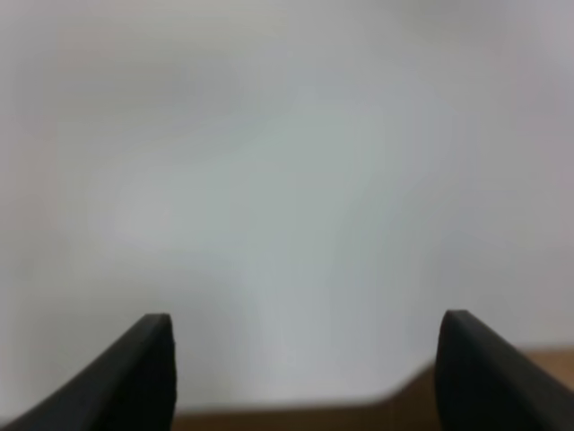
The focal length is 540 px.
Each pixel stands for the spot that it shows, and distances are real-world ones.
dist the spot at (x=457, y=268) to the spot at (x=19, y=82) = 25.5cm
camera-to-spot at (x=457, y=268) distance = 29.0cm
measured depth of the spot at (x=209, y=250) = 28.4cm
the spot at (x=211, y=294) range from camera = 28.2cm
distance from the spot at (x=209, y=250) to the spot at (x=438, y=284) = 12.2cm
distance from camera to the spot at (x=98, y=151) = 29.2cm
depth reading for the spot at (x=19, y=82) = 29.7cm
